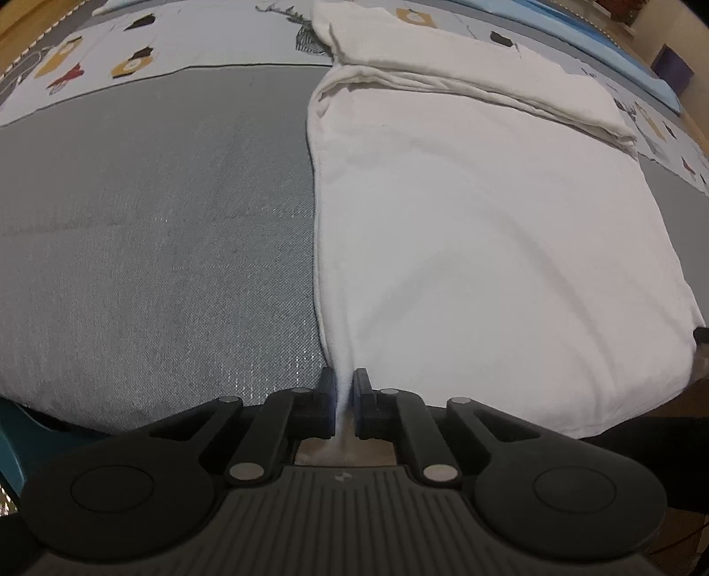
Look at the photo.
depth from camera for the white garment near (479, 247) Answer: Around 21.4 centimetres.
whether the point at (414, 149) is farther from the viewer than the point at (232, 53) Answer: No.
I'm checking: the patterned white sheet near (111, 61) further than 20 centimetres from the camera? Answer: Yes.
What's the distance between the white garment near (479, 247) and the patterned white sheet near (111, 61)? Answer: Around 51.1 centimetres.
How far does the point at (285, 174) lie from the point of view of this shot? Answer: Around 22.5 centimetres.
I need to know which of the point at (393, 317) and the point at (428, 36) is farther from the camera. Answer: The point at (428, 36).
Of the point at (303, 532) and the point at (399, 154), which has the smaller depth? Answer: The point at (303, 532).
